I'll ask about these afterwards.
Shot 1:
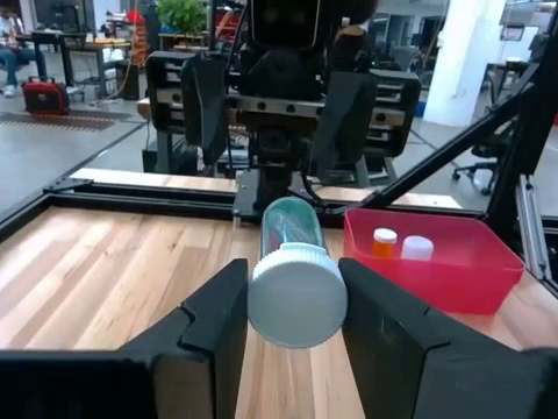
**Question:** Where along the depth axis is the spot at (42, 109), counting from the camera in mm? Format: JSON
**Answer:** {"value_mm": 4581}

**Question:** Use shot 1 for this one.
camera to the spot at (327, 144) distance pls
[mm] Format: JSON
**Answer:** {"value_mm": 215}

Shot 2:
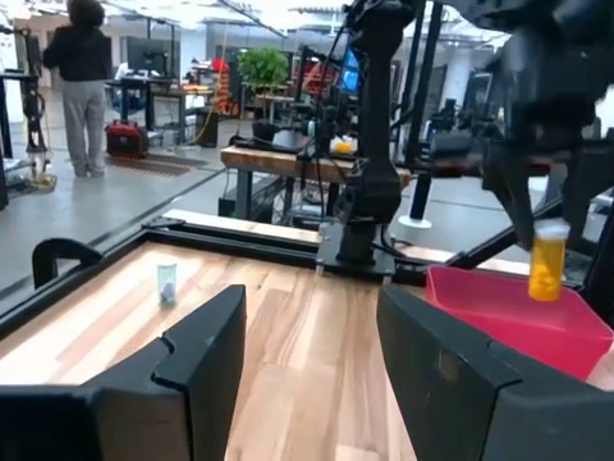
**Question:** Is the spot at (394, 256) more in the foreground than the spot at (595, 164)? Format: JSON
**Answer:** {"value": false}

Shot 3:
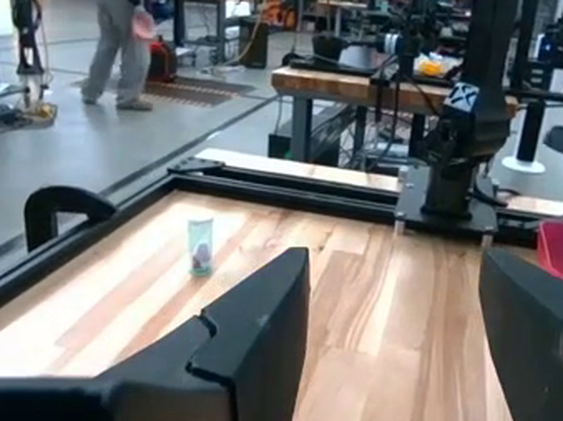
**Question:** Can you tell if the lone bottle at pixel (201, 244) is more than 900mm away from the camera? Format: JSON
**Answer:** {"value": false}

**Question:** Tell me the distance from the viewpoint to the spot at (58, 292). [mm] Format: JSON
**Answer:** {"value_mm": 532}

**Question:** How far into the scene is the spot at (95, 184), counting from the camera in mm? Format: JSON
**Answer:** {"value_mm": 3027}

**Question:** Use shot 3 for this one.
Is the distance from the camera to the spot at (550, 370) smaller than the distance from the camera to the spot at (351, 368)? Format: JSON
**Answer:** {"value": true}

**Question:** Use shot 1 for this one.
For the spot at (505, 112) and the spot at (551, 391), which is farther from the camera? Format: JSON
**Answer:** {"value": "spot at (505, 112)"}

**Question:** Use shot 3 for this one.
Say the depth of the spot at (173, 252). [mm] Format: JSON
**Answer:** {"value_mm": 610}

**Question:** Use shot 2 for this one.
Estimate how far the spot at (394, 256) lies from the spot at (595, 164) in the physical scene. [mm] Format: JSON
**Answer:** {"value_mm": 395}

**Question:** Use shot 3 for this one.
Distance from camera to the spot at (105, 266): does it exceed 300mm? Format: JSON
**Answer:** {"value": true}

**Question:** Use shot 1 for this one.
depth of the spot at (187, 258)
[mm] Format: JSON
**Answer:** {"value_mm": 504}

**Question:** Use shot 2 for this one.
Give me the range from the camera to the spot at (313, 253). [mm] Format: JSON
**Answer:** {"value_mm": 723}

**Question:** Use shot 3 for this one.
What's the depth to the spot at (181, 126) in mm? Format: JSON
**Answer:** {"value_mm": 4111}

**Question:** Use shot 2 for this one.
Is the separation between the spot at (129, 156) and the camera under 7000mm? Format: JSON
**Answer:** {"value": true}

